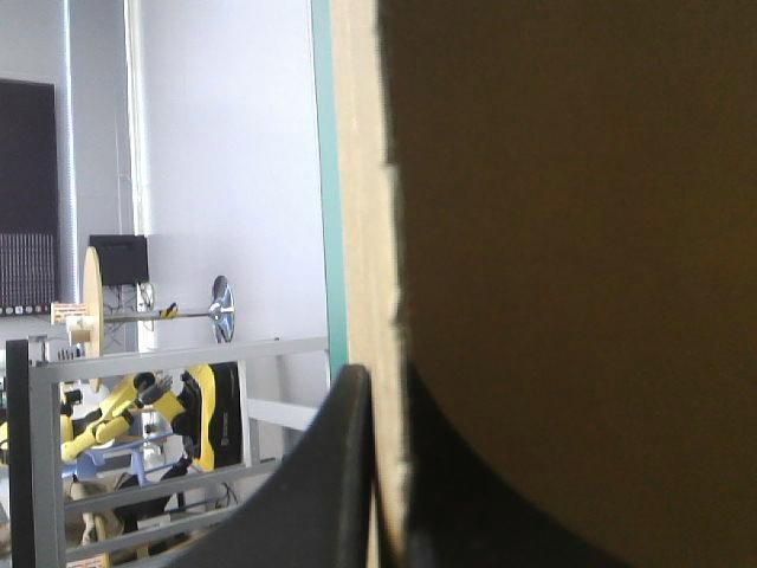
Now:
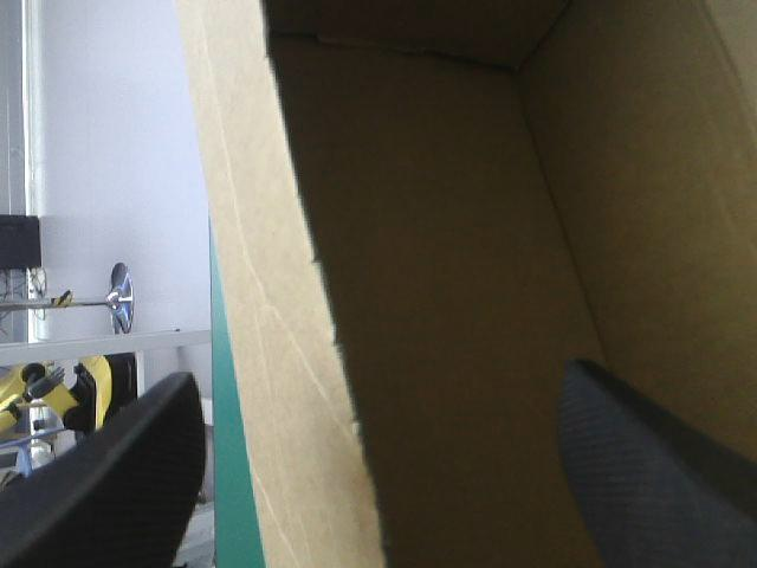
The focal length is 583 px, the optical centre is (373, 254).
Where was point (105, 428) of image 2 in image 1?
on the gripper
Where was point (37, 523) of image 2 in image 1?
on the gripper
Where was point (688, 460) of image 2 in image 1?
on the gripper
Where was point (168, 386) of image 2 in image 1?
on the gripper
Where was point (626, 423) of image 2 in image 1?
on the gripper
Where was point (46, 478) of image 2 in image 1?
on the gripper
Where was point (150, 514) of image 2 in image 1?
on the gripper
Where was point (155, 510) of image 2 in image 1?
on the gripper
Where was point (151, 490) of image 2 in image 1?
on the gripper
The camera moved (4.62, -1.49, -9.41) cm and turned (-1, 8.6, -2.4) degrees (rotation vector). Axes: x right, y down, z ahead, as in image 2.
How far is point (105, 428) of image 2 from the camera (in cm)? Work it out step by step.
Same point in image 1: it moves with the camera, so can't triangulate
Estimated depth ≈ 9.2 cm
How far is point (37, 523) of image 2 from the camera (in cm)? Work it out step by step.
Same point in image 1: it moves with the camera, so can't triangulate
Estimated depth ≈ 6.7 cm
